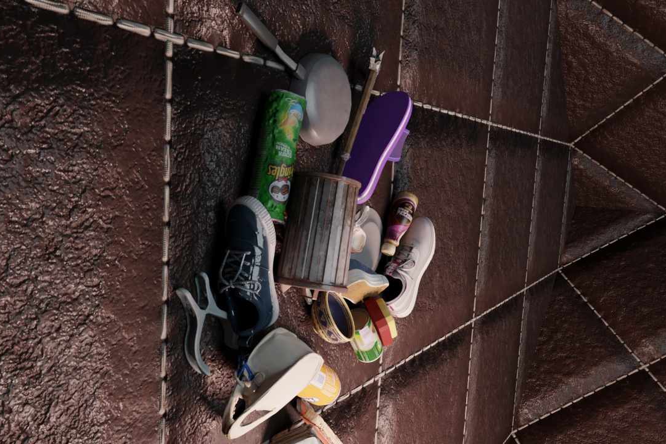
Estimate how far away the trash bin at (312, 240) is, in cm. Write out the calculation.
Edge pixels: (325, 173), (310, 289)
Physical size parallel to the image plane ≈ 20.5 cm
Size in the image = √((325 - 310)² + (289 - 173)²) = 117 px
Focal length ≈ 570 px
Depth = focal length · physical size / size in the image = 570 · 20.5 / 117 = 99.9 cm
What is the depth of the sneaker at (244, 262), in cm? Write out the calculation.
Edge pixels: (241, 196), (247, 346)
Physical size parallel to the image plane ≈ 23.9 cm
Size in the image = √((247 - 241)² + (346 - 196)²) = 150 px
Depth = focal length · physical size / size in the image = 570 · 23.9 / 150 = 90.8 cm
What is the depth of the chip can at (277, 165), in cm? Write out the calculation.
Edge pixels: (295, 93), (272, 221)
Physical size parallel to the image plane ≈ 22.0 cm
Size in the image = √((295 - 272)² + (221 - 93)²) = 130 px
Depth = focal length · physical size / size in the image = 570 · 22.0 / 130 = 96.5 cm
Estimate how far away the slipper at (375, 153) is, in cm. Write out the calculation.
Edge pixels: (399, 91), (358, 204)
Physical size parallel to the image plane ≈ 26.1 cm
Size in the image = √((399 - 358)² + (204 - 91)²) = 120 px
Depth = focal length · physical size / size in the image = 570 · 26.1 / 120 = 124.0 cm
